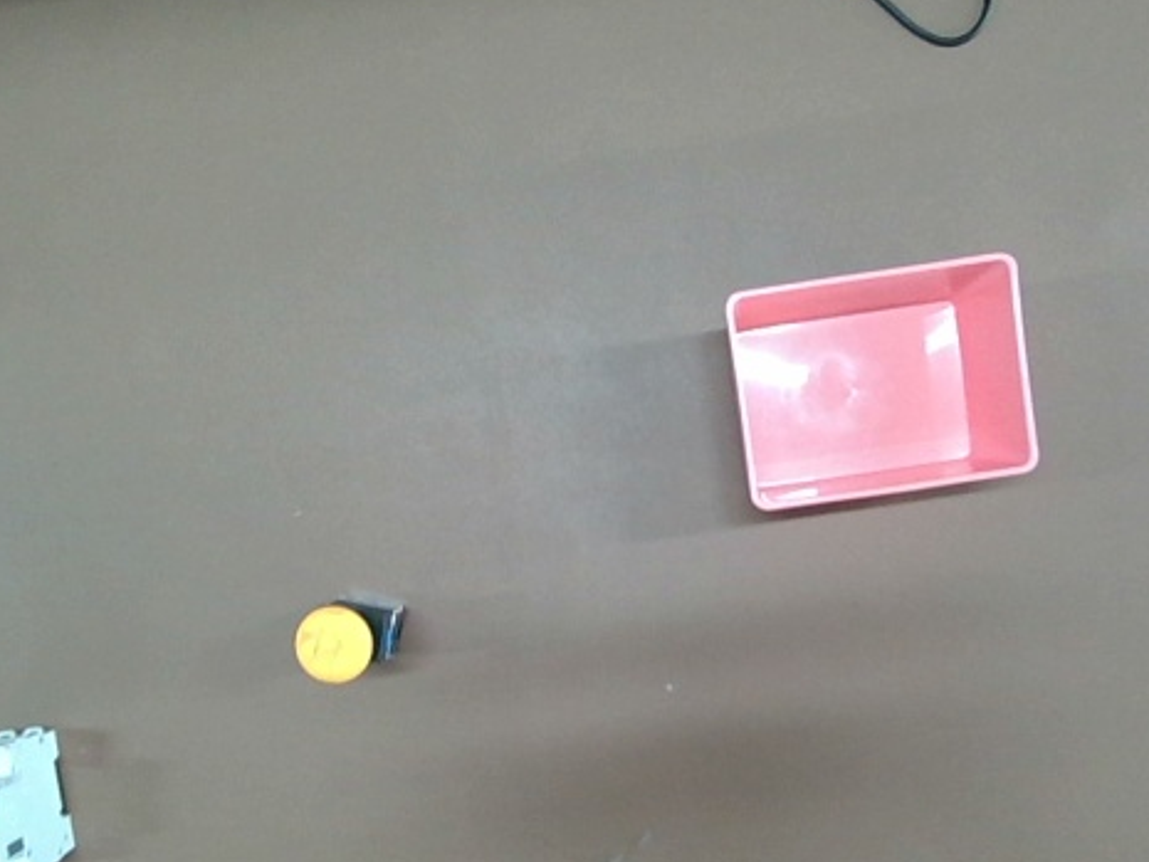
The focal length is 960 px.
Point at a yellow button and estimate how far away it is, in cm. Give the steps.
Position in the image: (332, 636)
Edges: (306, 617), (362, 673)
Span in pixels = sqrt((362 - 306)^2 + (673 - 617)^2) = 79 px
Actual span: about 4.0 cm
Depth = focal length * actual span / span in pixels = 960 * 4.0 / 79 = 48.6 cm
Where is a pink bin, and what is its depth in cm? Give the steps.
Position in the image: (880, 381)
Edges: (740, 403), (1024, 362)
Span in pixels = sqrt((1024 - 740)^2 + (403 - 362)^2) = 287 px
Actual span: about 14.9 cm
Depth = focal length * actual span / span in pixels = 960 * 14.9 / 287 = 49.8 cm
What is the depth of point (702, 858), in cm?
56.7
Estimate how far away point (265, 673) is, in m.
0.56
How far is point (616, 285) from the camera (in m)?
0.54
